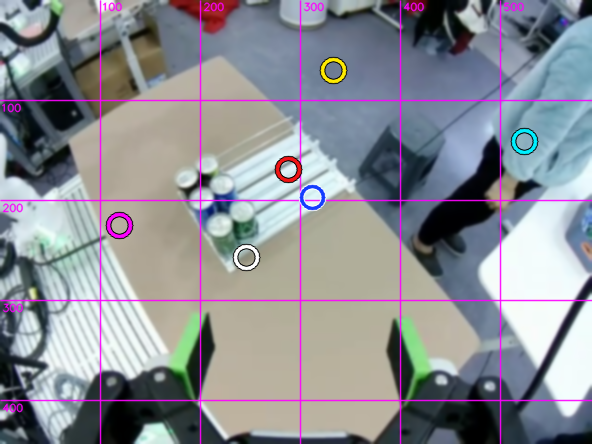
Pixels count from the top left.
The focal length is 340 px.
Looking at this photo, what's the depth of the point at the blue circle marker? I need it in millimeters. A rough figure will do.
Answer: Around 825 mm.
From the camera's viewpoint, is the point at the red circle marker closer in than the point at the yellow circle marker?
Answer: Yes.
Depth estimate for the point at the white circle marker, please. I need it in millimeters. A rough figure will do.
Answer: Around 760 mm.
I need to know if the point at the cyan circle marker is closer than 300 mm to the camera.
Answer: No.
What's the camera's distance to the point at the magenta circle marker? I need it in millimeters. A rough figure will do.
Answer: Around 773 mm.
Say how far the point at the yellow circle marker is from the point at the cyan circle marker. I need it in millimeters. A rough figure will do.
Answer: Around 1833 mm.
